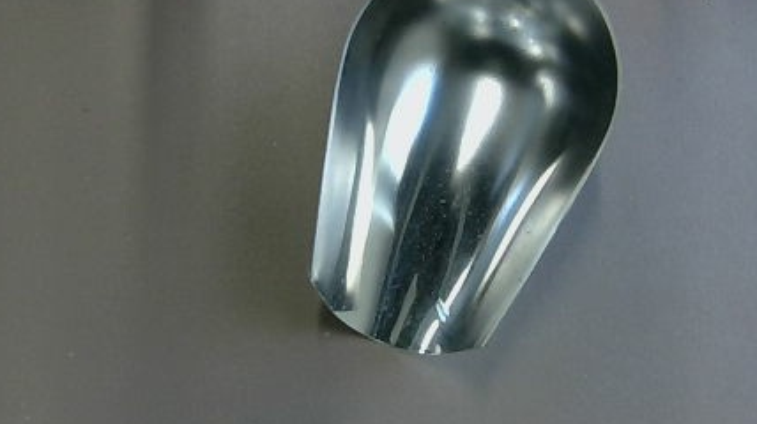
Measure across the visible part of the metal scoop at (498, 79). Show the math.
Real size ~ 9.8 cm
Opposite edges: (344, 50), (616, 102)
Size in the image = sqrt((616 - 344)**2 + (102 - 50)**2) = 277 px
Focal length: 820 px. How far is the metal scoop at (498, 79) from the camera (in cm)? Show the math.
Distance from the camera = focal length * real size / size in the image = 820 * 9.8 / 277 = 29.0 cm
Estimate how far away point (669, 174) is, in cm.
32.5
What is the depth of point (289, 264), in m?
0.32
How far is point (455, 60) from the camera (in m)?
0.30
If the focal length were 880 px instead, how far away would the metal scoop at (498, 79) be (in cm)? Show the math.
Distance from the camera = focal length * real size / size in the image = 880 * 9.8 / 277 = 31.1 cm
